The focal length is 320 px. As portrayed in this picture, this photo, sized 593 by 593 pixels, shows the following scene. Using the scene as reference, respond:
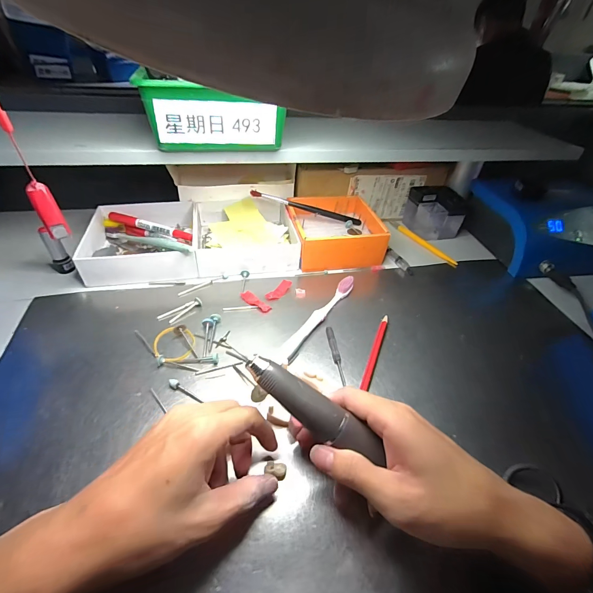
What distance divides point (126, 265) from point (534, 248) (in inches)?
20.76

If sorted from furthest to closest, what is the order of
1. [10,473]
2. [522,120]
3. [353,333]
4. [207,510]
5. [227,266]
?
[522,120]
[227,266]
[353,333]
[10,473]
[207,510]

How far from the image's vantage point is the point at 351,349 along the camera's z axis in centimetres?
32.6

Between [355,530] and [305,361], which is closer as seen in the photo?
[355,530]

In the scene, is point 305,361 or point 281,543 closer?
point 281,543

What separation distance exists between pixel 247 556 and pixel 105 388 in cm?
18.1

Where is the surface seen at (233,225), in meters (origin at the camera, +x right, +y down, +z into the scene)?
(-0.091, -0.104, 0.460)

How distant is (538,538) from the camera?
0.160 m

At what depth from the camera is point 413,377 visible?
31.1 centimetres

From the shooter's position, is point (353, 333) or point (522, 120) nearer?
point (353, 333)

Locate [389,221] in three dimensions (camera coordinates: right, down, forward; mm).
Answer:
(157, -126, 537)

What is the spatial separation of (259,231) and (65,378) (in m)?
0.277

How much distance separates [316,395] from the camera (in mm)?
214

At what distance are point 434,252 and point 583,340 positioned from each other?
0.203m

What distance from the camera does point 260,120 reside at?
13.25 inches

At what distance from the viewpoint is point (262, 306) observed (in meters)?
0.360

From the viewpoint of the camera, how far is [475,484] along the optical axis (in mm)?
171

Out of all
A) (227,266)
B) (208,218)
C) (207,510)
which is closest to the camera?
(207,510)

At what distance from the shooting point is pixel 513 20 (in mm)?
1286

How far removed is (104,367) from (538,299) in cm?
51.9

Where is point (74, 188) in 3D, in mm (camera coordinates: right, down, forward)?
(-315, -154, 451)

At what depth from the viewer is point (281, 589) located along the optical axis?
0.629 ft

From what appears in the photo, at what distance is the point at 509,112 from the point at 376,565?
0.743m
